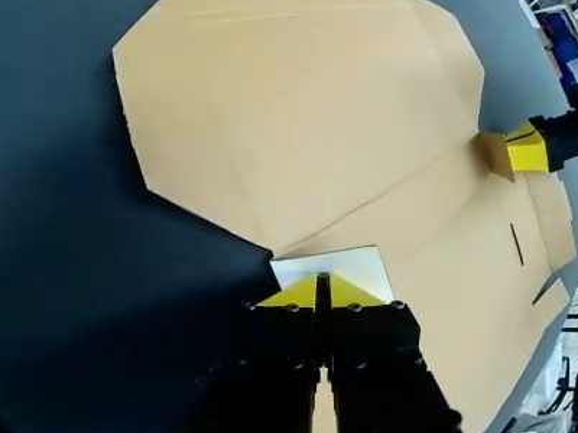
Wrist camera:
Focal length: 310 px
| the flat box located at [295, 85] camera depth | 14cm |
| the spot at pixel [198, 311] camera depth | 11cm |
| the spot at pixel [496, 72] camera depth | 23cm |
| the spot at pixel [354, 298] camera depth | 10cm |
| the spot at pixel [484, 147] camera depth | 20cm |
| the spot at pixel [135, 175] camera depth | 11cm |
